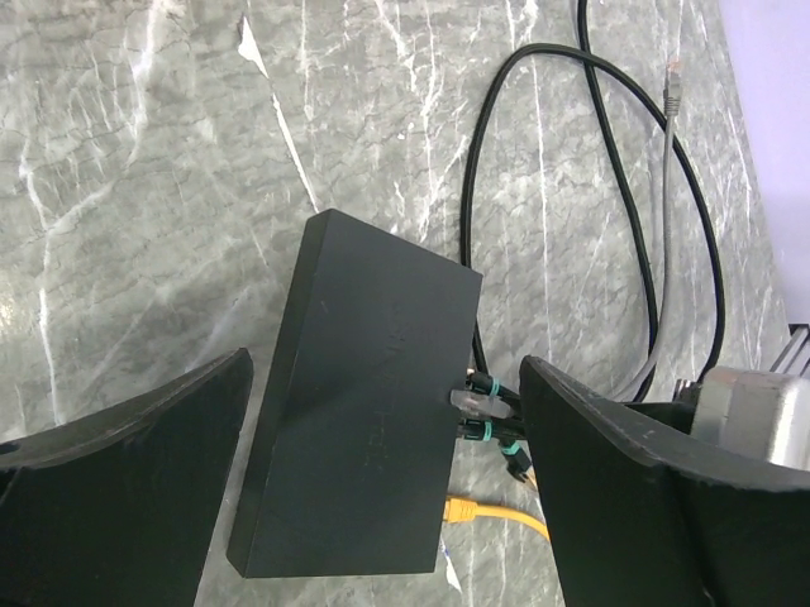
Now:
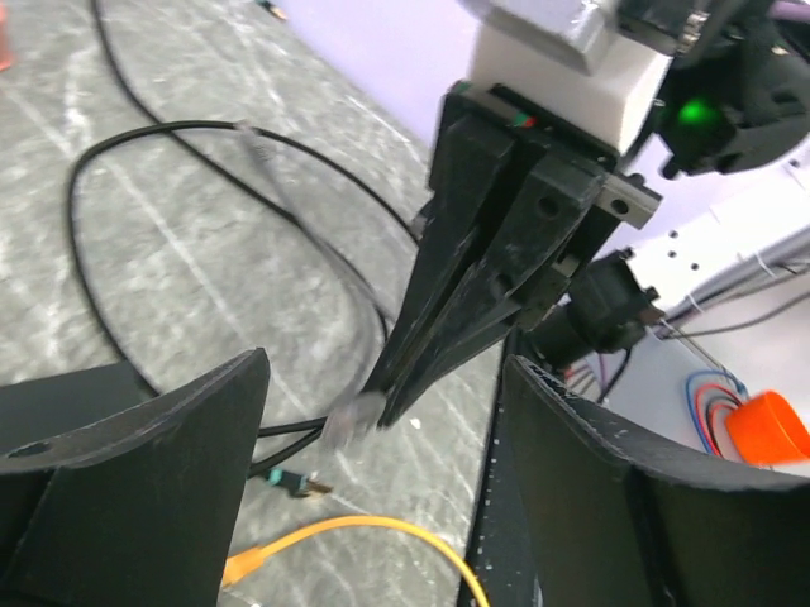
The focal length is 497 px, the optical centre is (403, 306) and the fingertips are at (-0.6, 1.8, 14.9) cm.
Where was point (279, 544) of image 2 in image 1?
[483, 510]
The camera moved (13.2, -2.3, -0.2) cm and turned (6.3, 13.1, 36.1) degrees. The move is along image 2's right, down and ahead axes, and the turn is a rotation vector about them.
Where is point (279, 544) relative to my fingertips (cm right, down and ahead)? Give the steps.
In image 1: (483, 510)
Lens distortion: small
Without the rotation = (483, 510) rotated by (-6.3, -13.1, -36.1) degrees = (499, 510)
Disparity in x = 499 - 279 = 220 px
Pixels from centre = 499 - 403 = 96 px
Depth = (focal length · move right - pixels from centre · move ahead) / disparity = (497 · 13.2 - 96 · (-0.2)) / 220 = (6560.4 - (-19.2)) / 220 = 6579.6 / 220 = 29.9 cm
Right of the camera ≈ -7.6 cm
Down from the camera ≈ 14.5 cm
Offset = (right, down, depth) - fingertips = (-7.6, 14.5, 29.9) - (-0.6, 1.8, 14.9) = (-7.0, 12.7, 15.0) cm
Would the fingertips close on that exact spot? no
